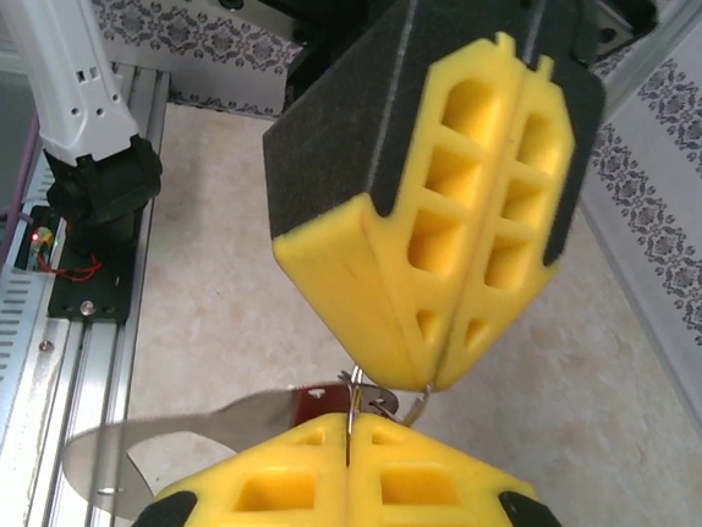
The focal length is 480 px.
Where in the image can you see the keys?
(321, 393)

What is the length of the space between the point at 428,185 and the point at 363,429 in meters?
0.046

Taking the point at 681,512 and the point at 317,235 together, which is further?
the point at 681,512

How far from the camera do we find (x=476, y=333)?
94 millimetres

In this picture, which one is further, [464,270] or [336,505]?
[464,270]

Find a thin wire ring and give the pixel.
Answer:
[416,406]

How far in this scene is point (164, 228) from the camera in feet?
1.810

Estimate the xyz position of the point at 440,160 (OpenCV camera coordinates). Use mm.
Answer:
(16, -18, 84)

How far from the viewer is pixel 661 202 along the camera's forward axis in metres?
0.765

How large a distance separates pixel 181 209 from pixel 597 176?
73.3 cm

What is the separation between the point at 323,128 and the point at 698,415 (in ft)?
2.614

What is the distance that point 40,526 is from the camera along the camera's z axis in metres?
0.366

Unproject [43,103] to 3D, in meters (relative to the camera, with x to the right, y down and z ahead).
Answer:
(-0.234, -0.122, 0.358)

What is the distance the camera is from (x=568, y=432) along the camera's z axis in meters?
0.578

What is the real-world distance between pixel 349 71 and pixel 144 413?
0.432 meters

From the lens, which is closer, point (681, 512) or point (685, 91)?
point (681, 512)

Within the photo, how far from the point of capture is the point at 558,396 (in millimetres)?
603

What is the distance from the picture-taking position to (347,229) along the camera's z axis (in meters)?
0.078

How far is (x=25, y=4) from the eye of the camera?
30.8 cm
